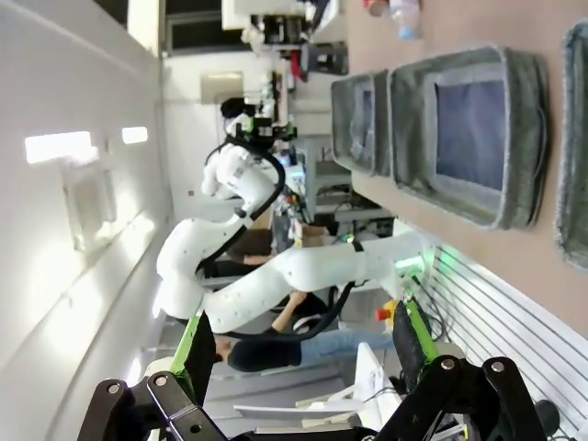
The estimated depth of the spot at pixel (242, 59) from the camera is 5.46 meters.
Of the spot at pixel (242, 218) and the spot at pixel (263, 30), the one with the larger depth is the spot at pixel (263, 30).
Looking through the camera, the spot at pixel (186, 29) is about 4.84 meters away.
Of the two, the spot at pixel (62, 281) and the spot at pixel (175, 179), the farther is the spot at pixel (175, 179).
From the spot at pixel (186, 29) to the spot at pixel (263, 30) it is 1.42 meters.
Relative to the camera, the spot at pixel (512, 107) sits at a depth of 0.29 meters.
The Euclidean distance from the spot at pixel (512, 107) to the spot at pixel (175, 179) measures 6.06 meters.
